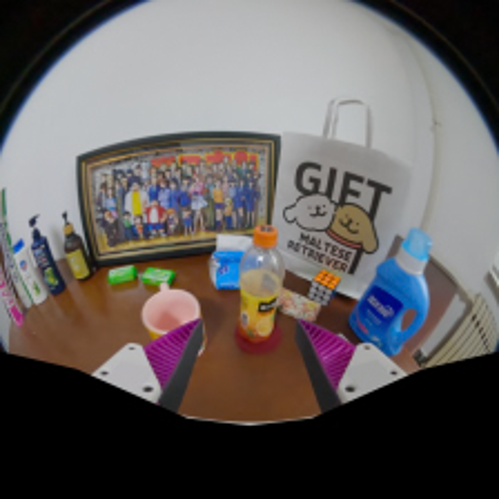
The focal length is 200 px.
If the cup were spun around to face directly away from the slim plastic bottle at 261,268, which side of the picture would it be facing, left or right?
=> Left
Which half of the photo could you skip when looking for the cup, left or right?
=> Right
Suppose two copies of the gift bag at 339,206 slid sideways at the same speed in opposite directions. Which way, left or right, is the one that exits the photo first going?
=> Right
